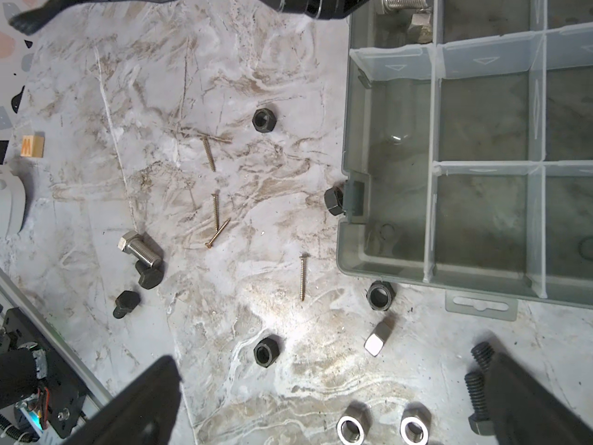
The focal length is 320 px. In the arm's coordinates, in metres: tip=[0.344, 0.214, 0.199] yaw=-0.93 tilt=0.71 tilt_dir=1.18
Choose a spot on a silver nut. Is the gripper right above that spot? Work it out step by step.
Silver nut: pixel (379, 335)
Going straight down, the gripper lands at: (420, 283)
Gap right in the image ≈ -0.029 m
Gap up in the image ≈ -0.036 m
Image right, in the arm's axes = (cos(yaw), sin(yaw)) = (cos(-0.93), sin(-0.93)) = (0.598, -0.802)
Image up, in the arm's axes = (-sin(yaw), cos(yaw)) = (0.802, 0.598)
Move = gap right × image right + gap up × image up = -0.029 × (0.598, -0.802) + (-0.036) × (0.802, 0.598) = (-0.046, 0.002) m
New position = tip + move = (0.344, 0.214) + (-0.046, 0.002) = (0.298, 0.216) m
Length of the move = √((-0.046)² + 0.002²) = 0.046 m
Lined up (within 0.02 m)? 0.046 ≥ 0.02, so no
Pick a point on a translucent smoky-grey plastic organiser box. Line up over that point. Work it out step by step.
Translucent smoky-grey plastic organiser box: pixel (517, 134)
Going straight down, the gripper lands at: (420, 283)
Gap right in the image ≈ 0.076 m
Gap up in the image ≈ 0.107 m
Image right, in the arm's axes = (cos(yaw), sin(yaw)) = (cos(-0.93), sin(-0.93)) = (0.598, -0.802)
Image up, in the arm's axes = (-sin(yaw), cos(yaw)) = (0.802, 0.598)
Move = gap right × image right + gap up × image up = 0.076 × (0.598, -0.802) + 0.107 × (0.802, 0.598) = (0.131, 0.003) m
New position = tip + move = (0.344, 0.214) + (0.131, 0.003) = (0.475, 0.217) m
Length of the move = √(0.131² + 0.003²) = 0.131 m
Already lined up (within 0.02 m)? 0.131 ≥ 0.02, so no
